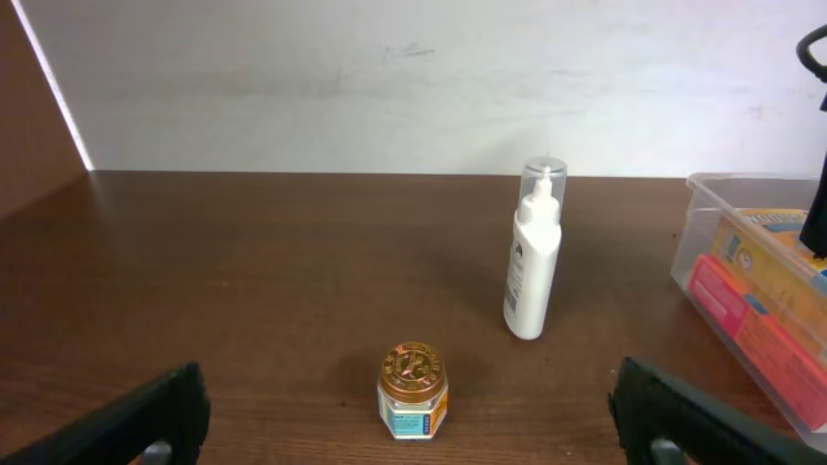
The along-axis distance from the fingertips to the white squeeze bottle works out to 19.5 cm.
Lining the jaws up with the small gold-lidded jar requires a translation of 0.3 cm left and 11.8 cm down.
Ignoring sideways offset, the small gold-lidded jar is ahead of the fingertips along the approach axis by 11.1 cm.
Relative to my fingers, the white squeeze bottle is on my right.
